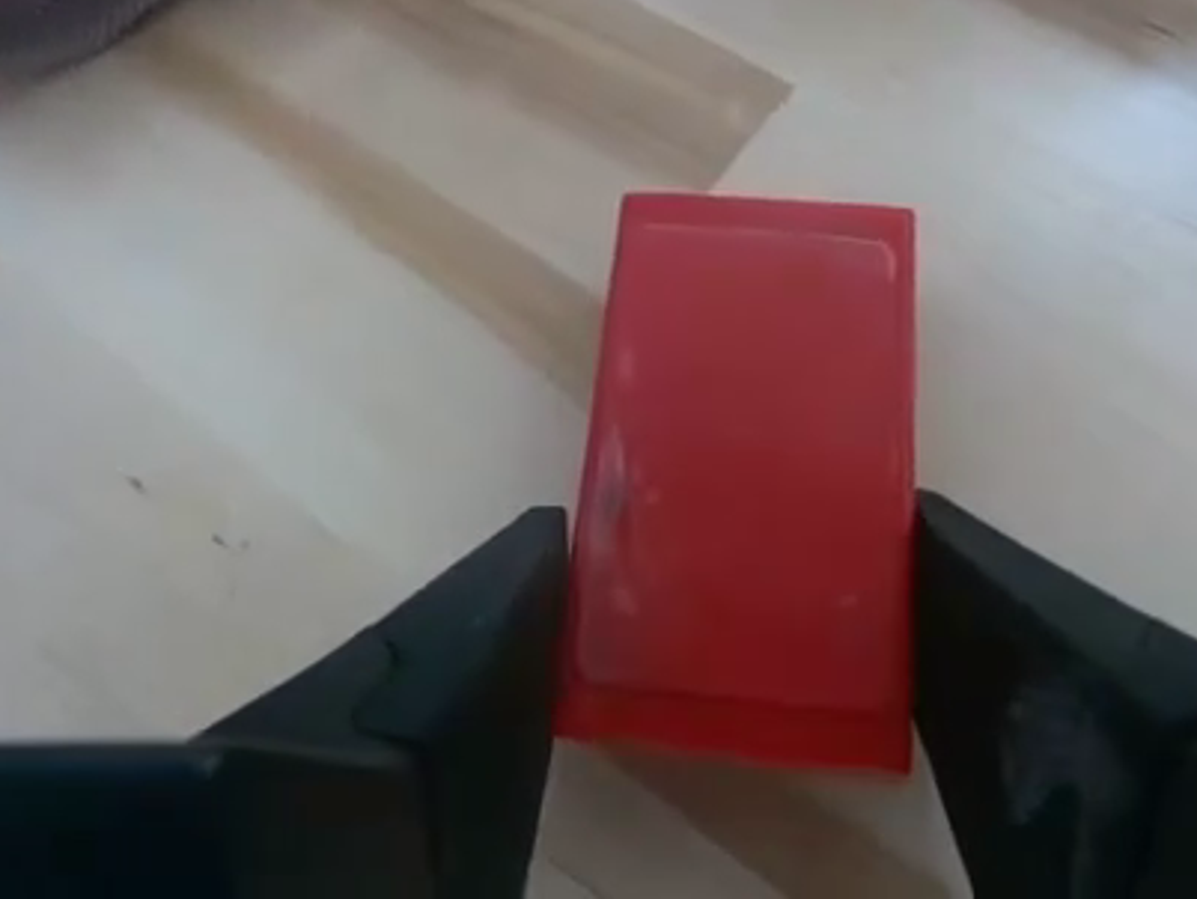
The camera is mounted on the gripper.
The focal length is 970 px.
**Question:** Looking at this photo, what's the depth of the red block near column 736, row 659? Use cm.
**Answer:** 9.2 centimetres

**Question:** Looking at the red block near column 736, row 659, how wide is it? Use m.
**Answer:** 0.033 metres

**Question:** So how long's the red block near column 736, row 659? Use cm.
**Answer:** 5.9 centimetres

